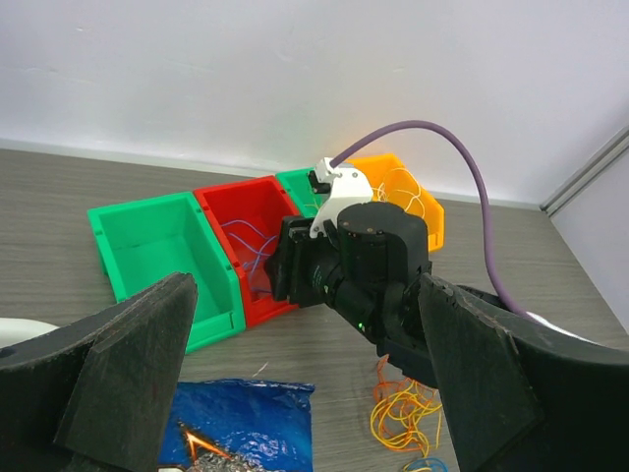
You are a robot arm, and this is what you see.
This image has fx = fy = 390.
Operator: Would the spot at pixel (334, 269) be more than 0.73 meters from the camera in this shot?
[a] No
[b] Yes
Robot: [a]
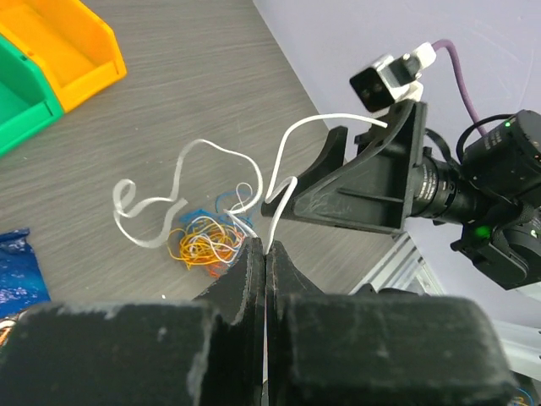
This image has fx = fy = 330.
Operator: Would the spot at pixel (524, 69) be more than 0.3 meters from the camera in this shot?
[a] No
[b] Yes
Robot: [b]
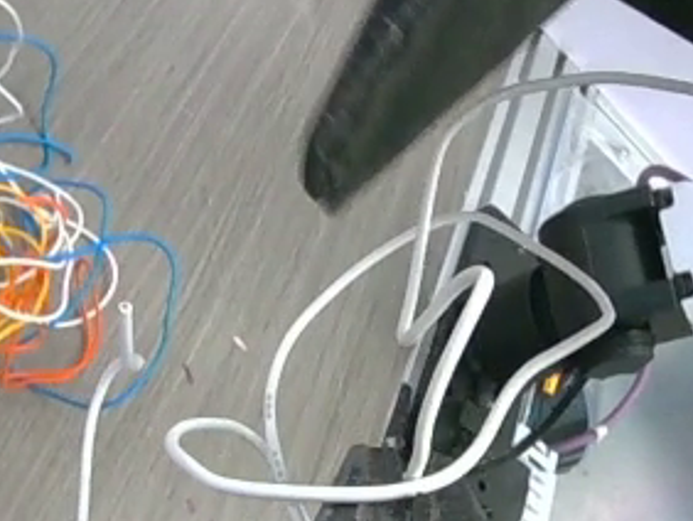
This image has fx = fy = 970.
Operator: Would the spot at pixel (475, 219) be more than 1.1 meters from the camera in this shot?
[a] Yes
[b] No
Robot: [b]
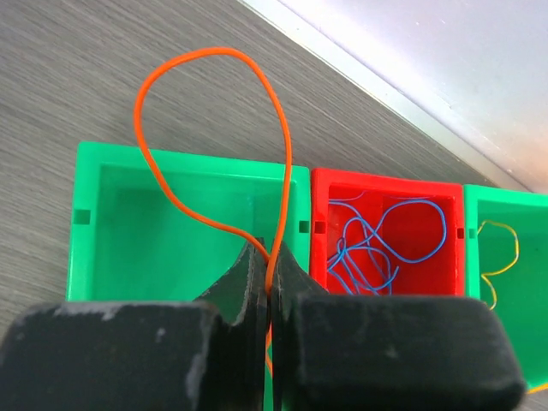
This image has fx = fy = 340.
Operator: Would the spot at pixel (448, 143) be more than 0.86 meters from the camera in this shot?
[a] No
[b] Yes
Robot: [a]
